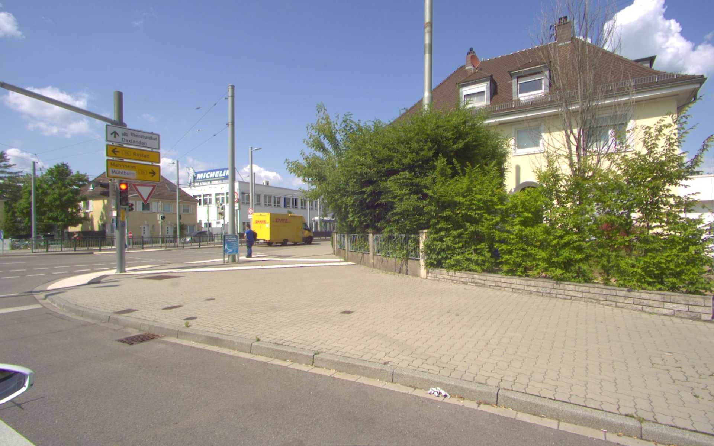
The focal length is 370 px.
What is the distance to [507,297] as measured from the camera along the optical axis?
22.5 feet

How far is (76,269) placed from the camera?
1425 centimetres

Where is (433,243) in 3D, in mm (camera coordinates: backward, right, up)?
(-9178, 1919, -331)

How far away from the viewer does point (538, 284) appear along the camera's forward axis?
686cm

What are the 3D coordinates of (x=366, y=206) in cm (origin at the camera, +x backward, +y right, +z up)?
(-1261, 30, 78)

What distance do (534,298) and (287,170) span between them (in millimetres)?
11995

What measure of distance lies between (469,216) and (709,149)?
417 centimetres

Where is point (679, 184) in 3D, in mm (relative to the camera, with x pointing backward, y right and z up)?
(-5512, 4860, 659)

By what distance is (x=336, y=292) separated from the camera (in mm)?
8104

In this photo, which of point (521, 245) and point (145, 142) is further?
point (145, 142)

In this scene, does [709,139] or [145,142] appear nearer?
[709,139]

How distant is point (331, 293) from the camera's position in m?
8.01

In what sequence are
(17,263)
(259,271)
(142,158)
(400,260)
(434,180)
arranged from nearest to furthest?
(434,180) → (400,260) → (259,271) → (142,158) → (17,263)

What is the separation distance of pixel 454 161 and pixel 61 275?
536 inches

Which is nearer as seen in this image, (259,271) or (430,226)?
(430,226)

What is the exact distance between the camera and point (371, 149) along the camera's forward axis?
10847 mm

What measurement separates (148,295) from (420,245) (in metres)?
6.68

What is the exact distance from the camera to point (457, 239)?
8950mm

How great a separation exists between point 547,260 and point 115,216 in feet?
153

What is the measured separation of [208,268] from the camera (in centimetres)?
1375

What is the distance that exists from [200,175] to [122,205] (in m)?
23.7

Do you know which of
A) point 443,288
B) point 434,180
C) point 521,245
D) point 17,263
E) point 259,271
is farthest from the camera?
point 17,263

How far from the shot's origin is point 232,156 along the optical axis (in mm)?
16687
